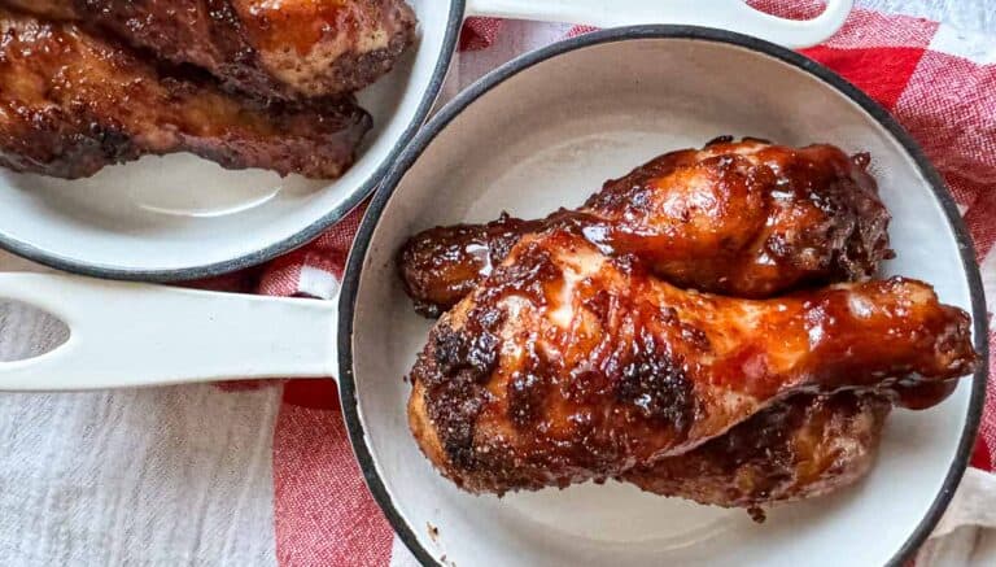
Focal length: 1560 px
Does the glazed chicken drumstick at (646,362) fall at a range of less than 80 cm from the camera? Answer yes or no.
Yes
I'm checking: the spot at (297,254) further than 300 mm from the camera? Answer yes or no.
Yes
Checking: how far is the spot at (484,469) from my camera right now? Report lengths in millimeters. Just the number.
367
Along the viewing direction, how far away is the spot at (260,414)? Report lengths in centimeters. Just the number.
45.8
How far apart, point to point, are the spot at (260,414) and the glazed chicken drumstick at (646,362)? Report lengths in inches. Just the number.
5.8
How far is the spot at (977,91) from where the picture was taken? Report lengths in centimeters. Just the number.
42.3
